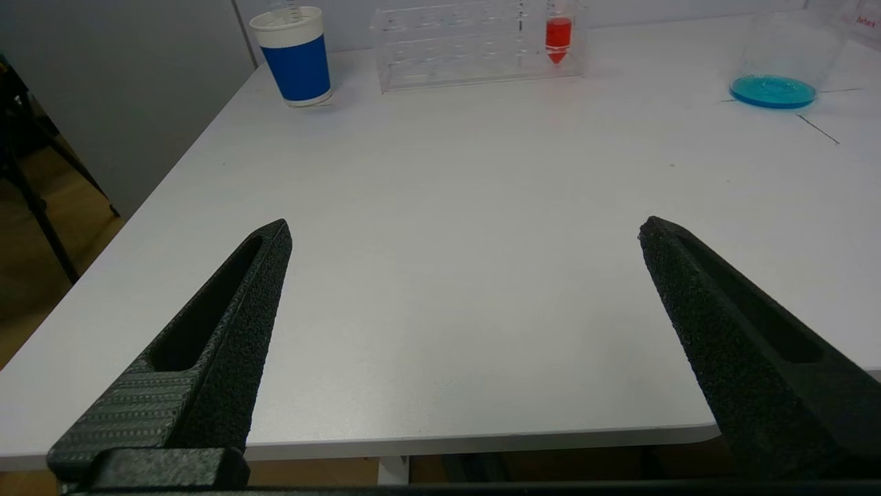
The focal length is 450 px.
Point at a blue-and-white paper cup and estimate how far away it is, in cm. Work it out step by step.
Pixel: (297, 54)
Opposite edges: (267, 62), (326, 53)
Span in the image = sqrt((326 - 267)**2 + (62 - 53)**2) = 60 px
True span ~ 6.4 cm
Distance from the camera = focal length * true span / span in the image = 450 * 6.4 / 60 = 48.0 cm
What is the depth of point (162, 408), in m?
0.067
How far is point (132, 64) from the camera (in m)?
0.748
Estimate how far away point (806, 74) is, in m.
0.400
